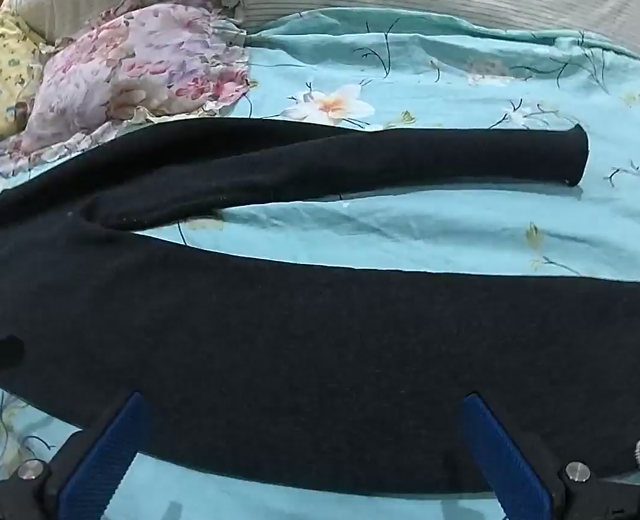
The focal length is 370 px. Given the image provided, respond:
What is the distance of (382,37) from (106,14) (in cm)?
47.3

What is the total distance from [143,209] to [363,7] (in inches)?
17.57

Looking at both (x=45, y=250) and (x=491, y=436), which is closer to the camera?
(x=491, y=436)

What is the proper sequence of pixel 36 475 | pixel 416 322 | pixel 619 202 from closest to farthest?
pixel 36 475
pixel 416 322
pixel 619 202

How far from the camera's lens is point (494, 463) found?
8.6 cm

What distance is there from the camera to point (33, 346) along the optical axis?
20.0 centimetres

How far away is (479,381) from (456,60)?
458 millimetres

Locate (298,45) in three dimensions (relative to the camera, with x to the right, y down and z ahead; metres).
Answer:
(-0.028, -0.313, 0.478)

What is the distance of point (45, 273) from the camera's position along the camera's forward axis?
253mm

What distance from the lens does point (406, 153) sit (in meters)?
0.262

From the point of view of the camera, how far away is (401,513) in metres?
0.116

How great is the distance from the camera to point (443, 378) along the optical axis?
0.497 feet

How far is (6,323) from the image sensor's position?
0.716ft

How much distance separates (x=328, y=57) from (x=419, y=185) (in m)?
0.318

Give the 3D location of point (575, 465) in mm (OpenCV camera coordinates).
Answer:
(64, 49, 65)

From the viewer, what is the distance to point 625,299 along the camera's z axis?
148mm

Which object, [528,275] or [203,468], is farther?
[528,275]

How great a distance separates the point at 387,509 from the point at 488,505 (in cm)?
4.0

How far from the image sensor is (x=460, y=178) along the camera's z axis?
25.9cm

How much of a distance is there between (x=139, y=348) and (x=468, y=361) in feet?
0.574

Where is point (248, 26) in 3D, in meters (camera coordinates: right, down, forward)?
(-0.109, -0.378, 0.506)

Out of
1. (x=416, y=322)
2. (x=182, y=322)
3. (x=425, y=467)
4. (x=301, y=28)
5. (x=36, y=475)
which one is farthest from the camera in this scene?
(x=301, y=28)

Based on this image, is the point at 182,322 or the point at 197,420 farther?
the point at 182,322
